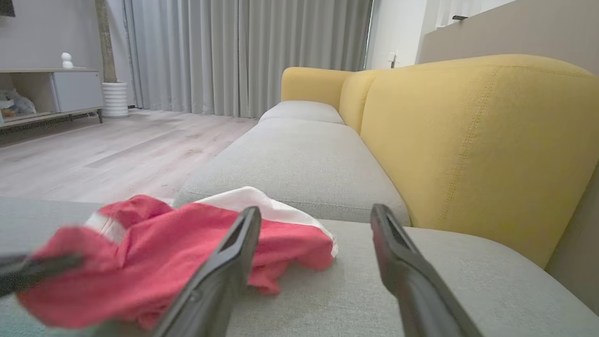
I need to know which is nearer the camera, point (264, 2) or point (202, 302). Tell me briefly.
Between point (264, 2) and point (202, 302), the lens is nearest to point (202, 302).
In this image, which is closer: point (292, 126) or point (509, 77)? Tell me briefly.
Out of point (292, 126) and point (509, 77), closest to the camera is point (509, 77).
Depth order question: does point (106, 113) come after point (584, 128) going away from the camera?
Yes
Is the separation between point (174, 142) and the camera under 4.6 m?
Yes
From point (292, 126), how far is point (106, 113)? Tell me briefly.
Measured in 3D, the distance from point (292, 126) to point (106, 113) is 2.62 m.
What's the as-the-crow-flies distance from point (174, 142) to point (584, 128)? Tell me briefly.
The distance from point (174, 142) to point (584, 128) is 2.39 m.
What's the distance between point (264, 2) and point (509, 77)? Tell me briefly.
The Euclidean distance from point (264, 2) to point (509, 77) measures 3.46 m.
